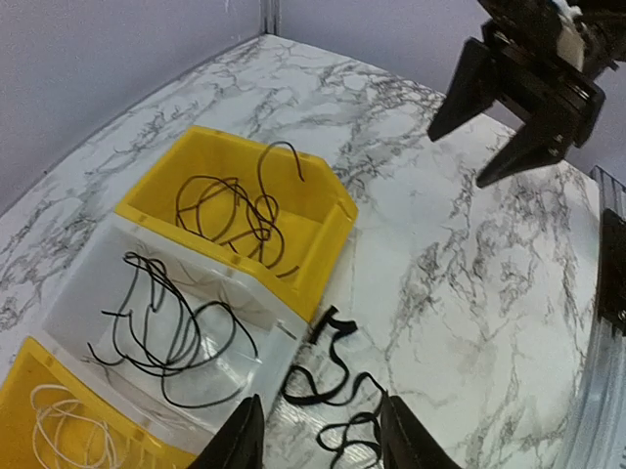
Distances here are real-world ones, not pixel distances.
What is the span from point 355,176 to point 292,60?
308 mm

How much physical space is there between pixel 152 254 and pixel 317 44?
587 mm

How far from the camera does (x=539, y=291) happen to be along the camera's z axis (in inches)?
11.78

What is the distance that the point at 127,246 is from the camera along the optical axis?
0.785 feet

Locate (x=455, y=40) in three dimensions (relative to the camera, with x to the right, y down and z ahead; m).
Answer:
(0.231, -0.341, 0.458)

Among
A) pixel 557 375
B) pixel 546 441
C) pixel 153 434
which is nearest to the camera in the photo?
pixel 153 434

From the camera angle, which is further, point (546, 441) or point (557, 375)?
point (557, 375)

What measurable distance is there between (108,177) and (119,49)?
0.728 feet

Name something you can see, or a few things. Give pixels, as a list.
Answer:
- pale cable (54,430)
- loose black cable (325,397)

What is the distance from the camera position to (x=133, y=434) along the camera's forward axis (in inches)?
5.92

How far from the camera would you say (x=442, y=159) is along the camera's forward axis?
0.398 m

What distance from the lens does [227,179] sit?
322mm

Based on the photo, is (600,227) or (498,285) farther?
(600,227)

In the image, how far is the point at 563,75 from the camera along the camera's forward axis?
14.8 cm

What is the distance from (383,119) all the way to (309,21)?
1.113ft

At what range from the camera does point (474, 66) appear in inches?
7.26

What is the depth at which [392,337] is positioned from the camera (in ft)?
0.892

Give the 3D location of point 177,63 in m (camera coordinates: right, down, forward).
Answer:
(-0.256, -0.322, 0.501)
